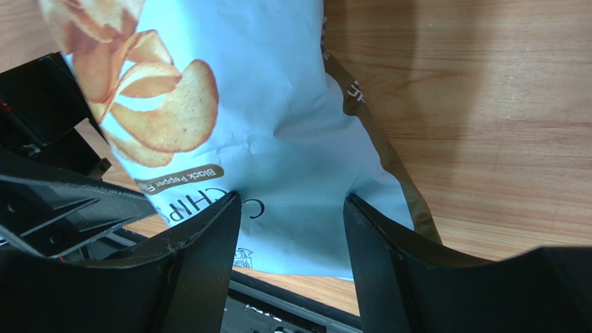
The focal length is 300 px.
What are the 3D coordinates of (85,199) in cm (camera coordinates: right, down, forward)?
(-12.4, 2.0, 17.7)

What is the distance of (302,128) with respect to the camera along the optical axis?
12.9cm

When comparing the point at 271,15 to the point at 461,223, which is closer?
the point at 271,15

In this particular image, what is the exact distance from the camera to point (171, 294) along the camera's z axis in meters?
0.068

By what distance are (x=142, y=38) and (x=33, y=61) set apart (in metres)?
0.161

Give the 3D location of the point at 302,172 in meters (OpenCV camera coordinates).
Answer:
(0.005, 0.003, 0.137)

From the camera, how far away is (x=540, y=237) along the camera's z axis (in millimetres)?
157

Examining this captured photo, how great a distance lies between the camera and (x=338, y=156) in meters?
0.134

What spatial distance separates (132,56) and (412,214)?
0.144m

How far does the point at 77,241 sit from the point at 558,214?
0.909 ft

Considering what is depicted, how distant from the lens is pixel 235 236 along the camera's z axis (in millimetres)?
136

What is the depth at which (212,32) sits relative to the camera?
0.111 metres

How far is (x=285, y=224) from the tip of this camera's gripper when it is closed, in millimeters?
13

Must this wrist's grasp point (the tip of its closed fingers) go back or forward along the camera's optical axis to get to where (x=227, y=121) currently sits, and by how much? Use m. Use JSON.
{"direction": "back", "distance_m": 0.023}

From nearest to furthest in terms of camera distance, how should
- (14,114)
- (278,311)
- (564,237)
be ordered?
(564,237) < (14,114) < (278,311)

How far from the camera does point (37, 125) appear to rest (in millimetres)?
203

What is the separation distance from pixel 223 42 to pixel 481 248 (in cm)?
17.8

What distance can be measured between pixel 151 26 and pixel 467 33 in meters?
0.141

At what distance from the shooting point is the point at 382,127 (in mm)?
175

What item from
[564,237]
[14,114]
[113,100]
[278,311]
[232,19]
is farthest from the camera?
[278,311]

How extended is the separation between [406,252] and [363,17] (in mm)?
131

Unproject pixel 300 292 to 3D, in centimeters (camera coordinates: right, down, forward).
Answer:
(0.8, 10.9, 25.7)

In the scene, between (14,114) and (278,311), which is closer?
(14,114)

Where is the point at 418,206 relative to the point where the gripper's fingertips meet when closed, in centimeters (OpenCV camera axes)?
(6.7, 0.4, 0.6)

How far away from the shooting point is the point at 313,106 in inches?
4.96

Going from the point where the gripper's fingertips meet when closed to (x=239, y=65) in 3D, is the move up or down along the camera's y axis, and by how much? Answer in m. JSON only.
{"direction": "up", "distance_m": 0.056}

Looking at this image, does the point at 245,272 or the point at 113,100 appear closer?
the point at 113,100
